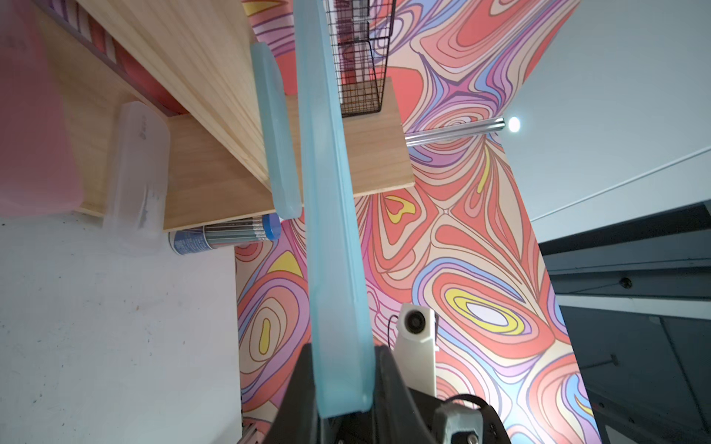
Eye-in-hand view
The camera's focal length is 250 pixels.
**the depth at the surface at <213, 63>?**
Roughly 0.20 m from the viewpoint.

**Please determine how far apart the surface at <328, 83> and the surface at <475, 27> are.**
It's about 0.61 m.

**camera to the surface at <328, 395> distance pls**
0.07 m, roughly.

